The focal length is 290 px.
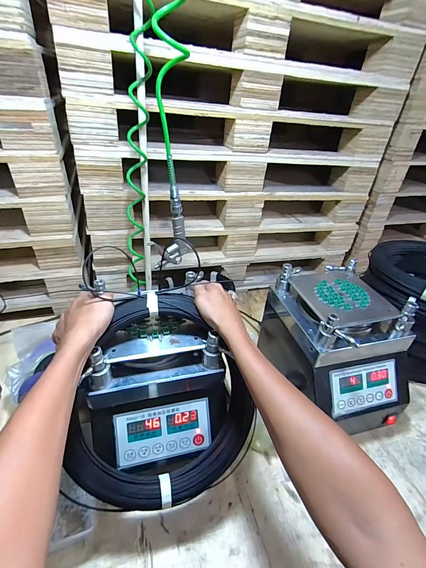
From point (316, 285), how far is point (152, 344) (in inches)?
14.91

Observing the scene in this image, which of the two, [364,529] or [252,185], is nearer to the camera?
[364,529]

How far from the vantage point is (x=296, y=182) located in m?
1.135

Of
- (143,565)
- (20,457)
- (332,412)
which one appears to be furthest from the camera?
(332,412)

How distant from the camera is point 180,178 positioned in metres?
1.182

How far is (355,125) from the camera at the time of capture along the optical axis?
0.965 metres

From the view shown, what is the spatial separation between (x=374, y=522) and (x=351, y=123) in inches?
42.03

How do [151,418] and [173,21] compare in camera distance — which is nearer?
[151,418]

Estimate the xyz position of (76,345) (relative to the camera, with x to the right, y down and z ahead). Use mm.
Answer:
(-163, 73, 346)

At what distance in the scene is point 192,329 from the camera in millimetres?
497

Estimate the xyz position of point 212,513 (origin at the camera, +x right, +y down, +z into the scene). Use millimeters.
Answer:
(0, 405, 511)

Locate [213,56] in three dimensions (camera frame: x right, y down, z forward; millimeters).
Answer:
(0, -576, 730)

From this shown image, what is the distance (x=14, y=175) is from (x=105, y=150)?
243mm

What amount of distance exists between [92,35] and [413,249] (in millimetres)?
1006

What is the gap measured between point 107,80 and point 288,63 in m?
0.464

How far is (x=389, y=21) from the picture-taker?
33.25 inches

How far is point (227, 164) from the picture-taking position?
0.904 metres

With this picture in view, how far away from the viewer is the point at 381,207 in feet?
3.740

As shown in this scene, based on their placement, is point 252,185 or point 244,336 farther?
point 252,185

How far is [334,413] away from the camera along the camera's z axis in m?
0.555

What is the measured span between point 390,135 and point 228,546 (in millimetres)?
1237

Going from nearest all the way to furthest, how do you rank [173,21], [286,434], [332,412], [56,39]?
[286,434]
[332,412]
[56,39]
[173,21]

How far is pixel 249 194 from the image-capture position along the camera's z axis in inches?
38.54
